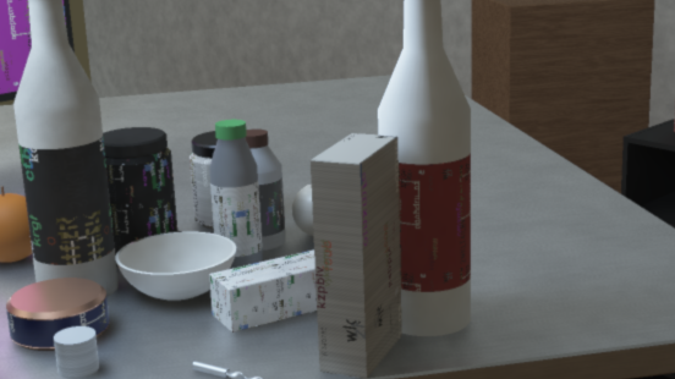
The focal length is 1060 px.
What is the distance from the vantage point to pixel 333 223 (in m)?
0.791

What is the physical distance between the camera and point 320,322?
2.693 ft

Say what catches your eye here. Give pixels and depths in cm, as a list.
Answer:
- bottle (62,149): 93.6 cm
- bowl (175,259): 104.1 cm
- can (55,311): 87.9 cm

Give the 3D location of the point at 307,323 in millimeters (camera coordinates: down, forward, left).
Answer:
(117, 923, 26)

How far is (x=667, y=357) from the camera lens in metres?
0.870

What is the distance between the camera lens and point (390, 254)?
848 mm

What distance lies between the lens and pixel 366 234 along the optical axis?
2.599 ft

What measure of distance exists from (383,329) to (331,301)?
0.059 meters

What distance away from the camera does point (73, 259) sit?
967 mm

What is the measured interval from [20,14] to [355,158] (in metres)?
0.843

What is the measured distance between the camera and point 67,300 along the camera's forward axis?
90.1 cm

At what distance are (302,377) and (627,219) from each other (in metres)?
0.484

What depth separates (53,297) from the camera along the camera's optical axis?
2.976 ft

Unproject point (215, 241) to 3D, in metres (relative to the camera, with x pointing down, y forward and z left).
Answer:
(0.051, 1.034, 0.119)
